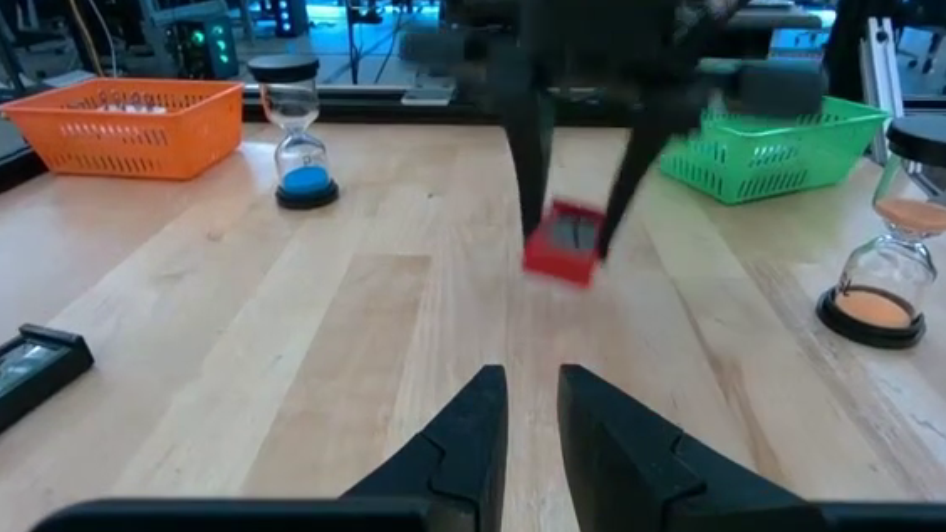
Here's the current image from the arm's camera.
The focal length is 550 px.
If I add a logo on one half, which half makes it overlap the part of the green basket near (x=750, y=158), left or right?
(A) left
(B) right
=> (B)
Suppose the lens faces north horizontally: is the green basket near (x=750, y=158) more to the west or east of the image centre?
(A) west
(B) east
=> (B)
